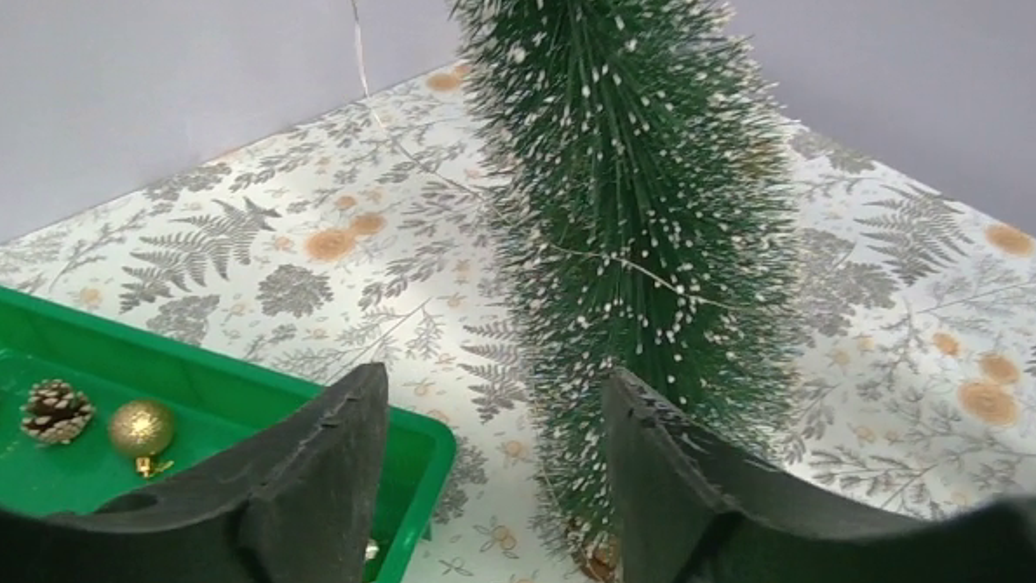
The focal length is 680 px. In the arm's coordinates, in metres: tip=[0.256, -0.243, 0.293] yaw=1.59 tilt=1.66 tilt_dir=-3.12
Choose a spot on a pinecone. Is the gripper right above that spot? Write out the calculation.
Pinecone: at (60, 408)
Spot straight below the gripper: below the picture
Error right in the picture: about -0.270 m
Error up in the picture: about 0.161 m
Picture right, in the arm's axes = (cos(yaw), sin(yaw)) = (cos(1.59), sin(1.59)) = (-0.019, 1.000)
Picture up, in the arm's axes = (-sin(yaw), cos(yaw)) = (-1.000, -0.019)
Move = error right * picture right + error up * picture up = -0.270 * (-0.019, 1.000) + 0.161 * (-1.000, -0.019) = (-0.156, -0.273) m
Target = tip + move = (0.256, -0.243) + (-0.156, -0.273) = (0.100, -0.516) m
Length of the move = sqrt((-0.156)^2 + (-0.273)^2) = 0.314 m
Lined up (within 0.02 m)? 0.314 >= 0.02, so no
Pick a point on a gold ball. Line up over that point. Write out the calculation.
Gold ball: at (141, 427)
Spot straight below the gripper: below the picture
Error right in the picture: about -0.214 m
Error up in the picture: about 0.149 m
Picture right, in the arm's axes = (cos(yaw), sin(yaw)) = (cos(1.59), sin(1.59)) = (-0.019, 1.000)
Picture up, in the arm's axes = (-sin(yaw), cos(yaw)) = (-1.000, -0.019)
Move = error right * picture right + error up * picture up = -0.214 * (-0.019, 1.000) + 0.149 * (-1.000, -0.019) = (-0.145, -0.217) m
Target = tip + move = (0.256, -0.243) + (-0.145, -0.217) = (0.111, -0.460) m
Length of the move = sqrt((-0.145)^2 + (-0.217)^2) = 0.261 m
Lined up before moving (within 0.02 m)? 0.261 >= 0.02, so no
